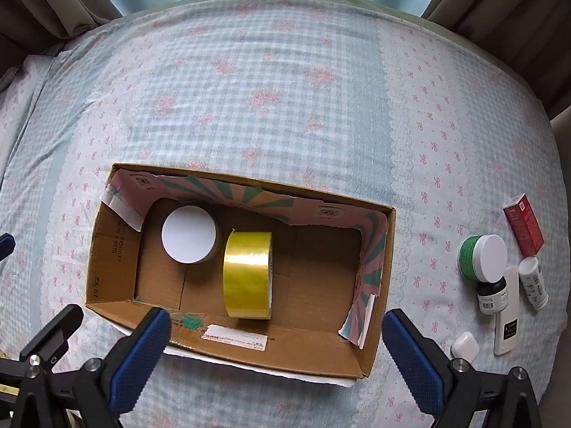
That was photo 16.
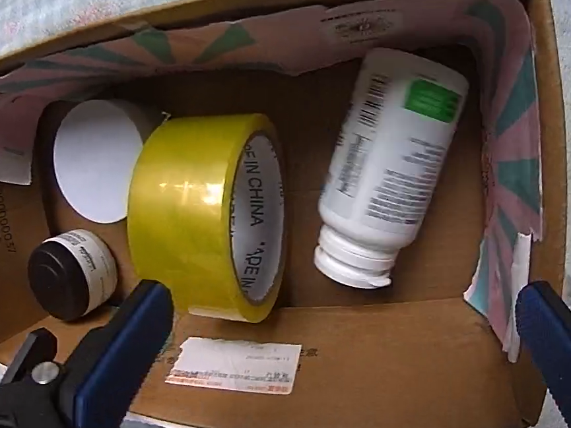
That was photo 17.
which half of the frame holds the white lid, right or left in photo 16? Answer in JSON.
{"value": "left"}
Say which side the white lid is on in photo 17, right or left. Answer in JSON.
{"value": "left"}
